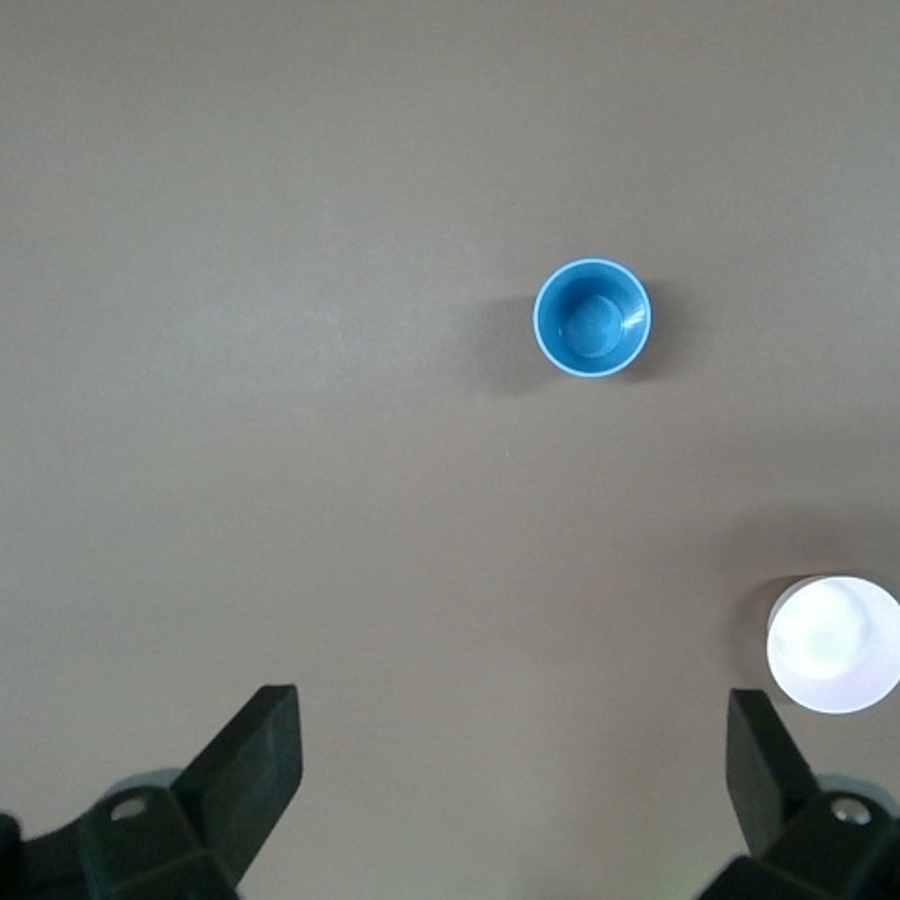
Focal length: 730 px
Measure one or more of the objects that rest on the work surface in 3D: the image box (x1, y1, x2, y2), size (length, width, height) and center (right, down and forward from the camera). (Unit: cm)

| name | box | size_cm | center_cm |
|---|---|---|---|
| blue cup | [532, 259, 652, 377] | [8.7, 8.2, 8.0] | [11.2, -10.3, 56.7] |

